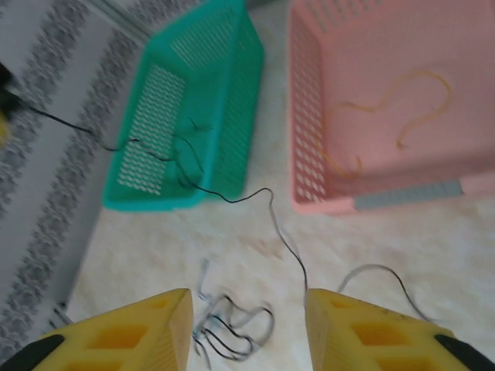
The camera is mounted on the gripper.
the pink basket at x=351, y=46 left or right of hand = right
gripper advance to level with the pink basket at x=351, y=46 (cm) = 38.7
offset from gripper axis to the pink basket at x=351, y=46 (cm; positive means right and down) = (14.3, -6.8)
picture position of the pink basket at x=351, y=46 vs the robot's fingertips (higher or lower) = higher
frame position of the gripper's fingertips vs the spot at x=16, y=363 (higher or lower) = higher
